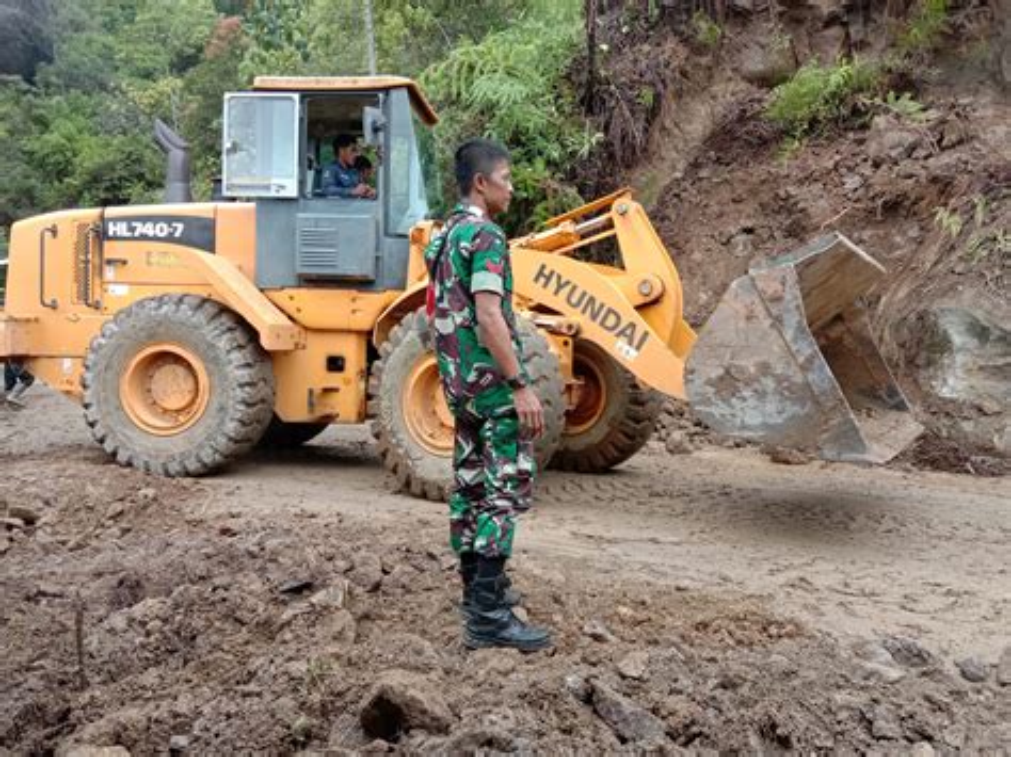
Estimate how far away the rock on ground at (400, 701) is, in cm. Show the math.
Edge pixels: (358, 714), (453, 714)
Actual size ≈ 29.0 cm
Apparent size = 453 − 358 = 95 px
Focal length ≈ 1180 px
Depth = focal length × actual size ÷ apparent size = 1180 × 29.0 ÷ 95 = 360.2 cm
